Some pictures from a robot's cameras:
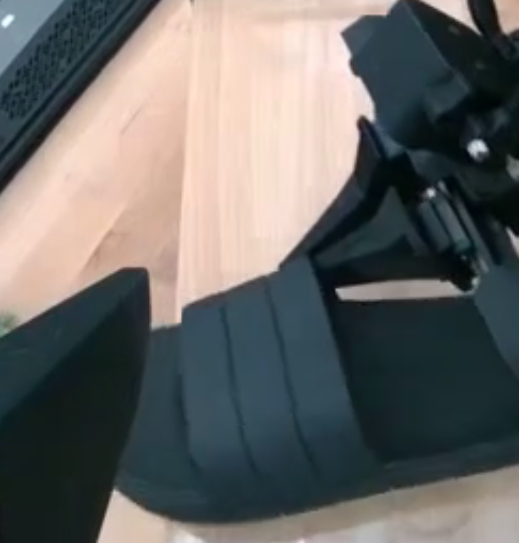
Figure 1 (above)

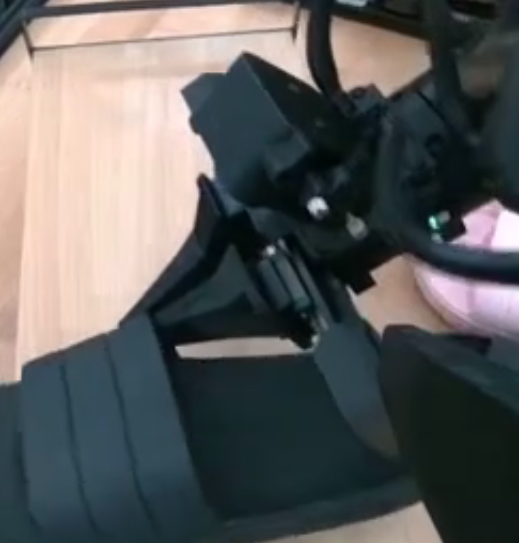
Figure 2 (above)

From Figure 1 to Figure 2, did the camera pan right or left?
Right.
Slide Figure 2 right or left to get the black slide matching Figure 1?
Right.
